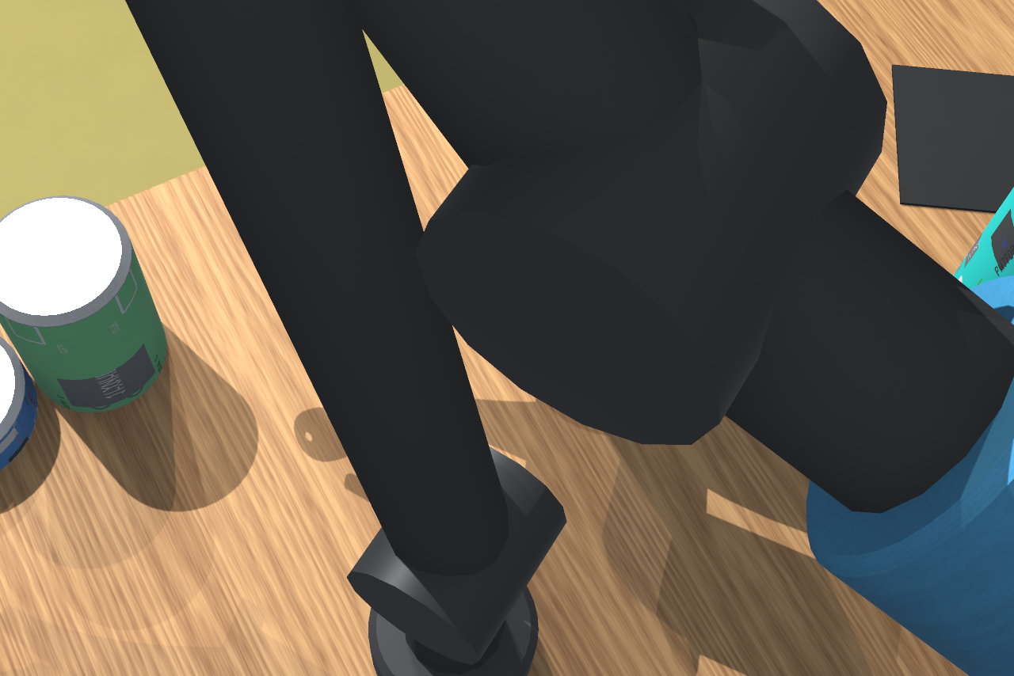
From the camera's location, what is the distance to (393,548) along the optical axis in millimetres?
532

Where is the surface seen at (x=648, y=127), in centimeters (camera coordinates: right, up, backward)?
(2.4, 3.5, -23.2)

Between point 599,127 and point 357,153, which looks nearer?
point 599,127

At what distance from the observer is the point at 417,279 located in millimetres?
395

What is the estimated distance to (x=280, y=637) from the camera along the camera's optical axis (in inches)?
27.62

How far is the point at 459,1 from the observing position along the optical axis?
22.1 centimetres

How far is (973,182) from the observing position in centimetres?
84.7

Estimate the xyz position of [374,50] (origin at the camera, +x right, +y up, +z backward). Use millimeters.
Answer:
(-156, 339, -1621)

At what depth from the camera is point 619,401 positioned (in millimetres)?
258

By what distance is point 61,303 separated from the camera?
65.8 centimetres

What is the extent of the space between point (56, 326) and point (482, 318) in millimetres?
448

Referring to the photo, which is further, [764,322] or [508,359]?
[508,359]

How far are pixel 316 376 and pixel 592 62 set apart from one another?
215 millimetres

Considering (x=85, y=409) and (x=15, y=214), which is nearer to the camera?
(x=15, y=214)

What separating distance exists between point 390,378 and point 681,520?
361 millimetres

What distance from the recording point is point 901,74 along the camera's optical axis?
882 millimetres

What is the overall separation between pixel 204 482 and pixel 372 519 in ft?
0.303

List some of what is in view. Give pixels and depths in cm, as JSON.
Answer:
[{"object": "can", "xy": [78, 304], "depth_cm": 65.8}]
